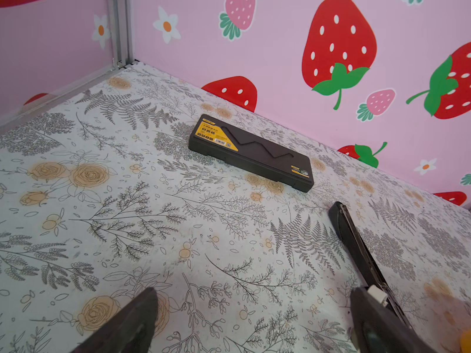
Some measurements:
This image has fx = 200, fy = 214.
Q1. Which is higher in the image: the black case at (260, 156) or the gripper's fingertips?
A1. the black case at (260, 156)

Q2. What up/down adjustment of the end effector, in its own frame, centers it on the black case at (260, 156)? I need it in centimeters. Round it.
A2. down: 4

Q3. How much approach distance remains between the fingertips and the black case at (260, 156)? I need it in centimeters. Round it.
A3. 30

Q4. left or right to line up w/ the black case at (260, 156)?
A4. right

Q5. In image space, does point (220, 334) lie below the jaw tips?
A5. yes

